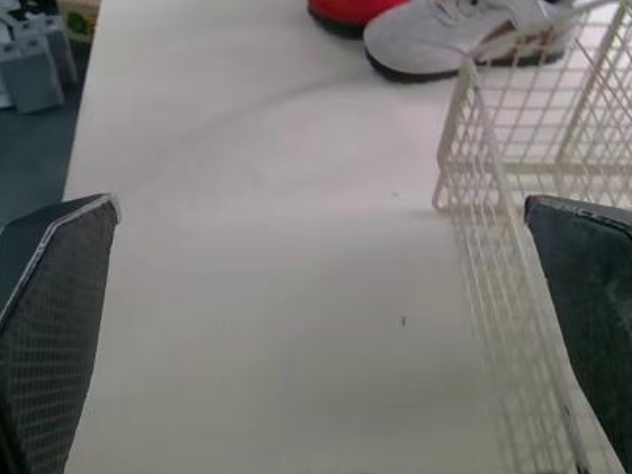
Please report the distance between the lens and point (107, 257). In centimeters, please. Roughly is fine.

approximately 10 centimeters

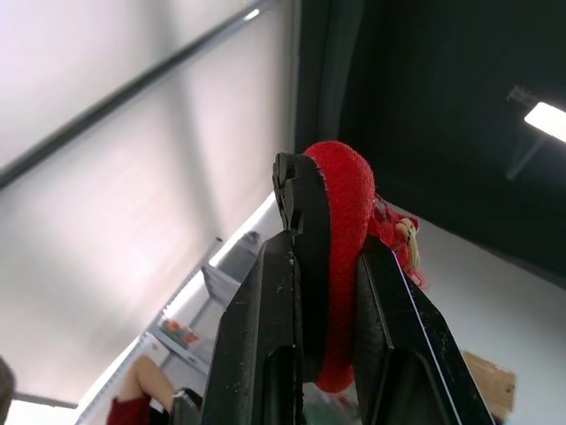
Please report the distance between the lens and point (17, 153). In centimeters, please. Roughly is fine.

approximately 90 centimeters

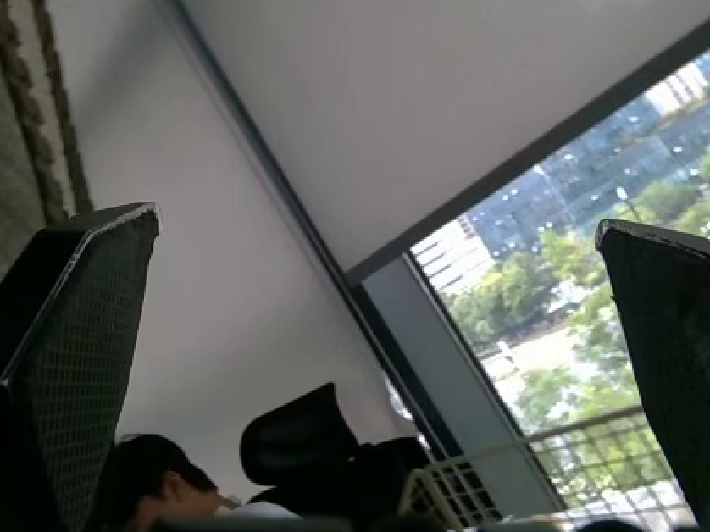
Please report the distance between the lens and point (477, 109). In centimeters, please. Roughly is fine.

approximately 95 centimeters

